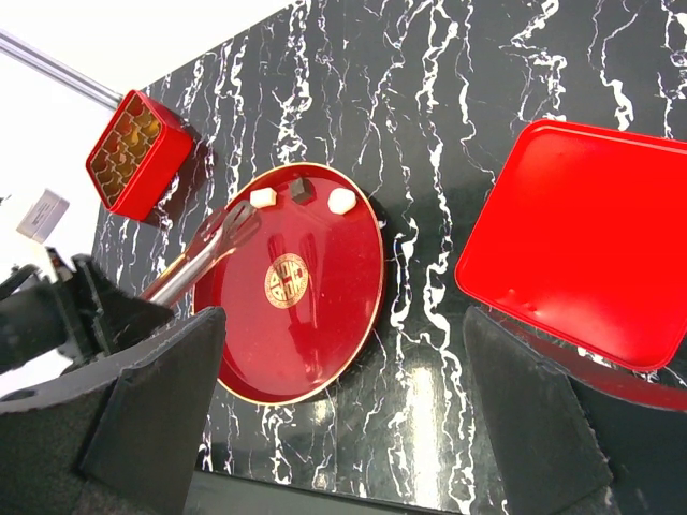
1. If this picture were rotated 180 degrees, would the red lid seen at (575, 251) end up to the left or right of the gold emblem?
Left
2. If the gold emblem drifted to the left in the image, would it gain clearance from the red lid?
Yes
